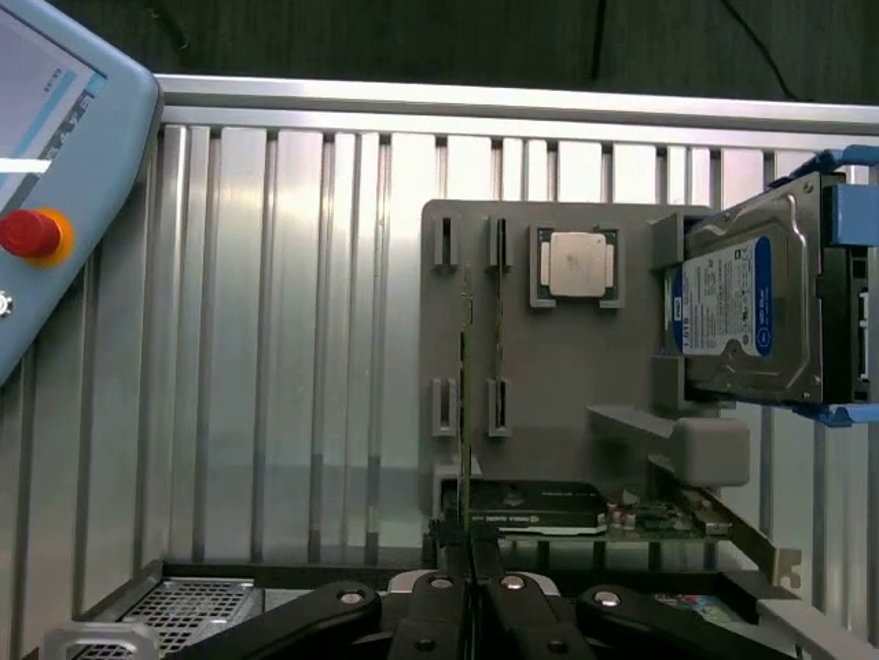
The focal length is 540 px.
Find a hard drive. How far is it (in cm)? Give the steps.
Pixel: (764, 305)
Endpoints: (764, 193), (767, 402)
Span in the image = sqrt((767 - 764)^2 + (402 - 193)^2) = 209 px
Real span: about 10.4 cm
Depth = focal length * real span / span in the image = 540 * 10.4 / 209 = 26.9 cm
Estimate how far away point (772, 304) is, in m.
0.26
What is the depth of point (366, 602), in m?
0.10
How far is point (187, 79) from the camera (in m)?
0.38
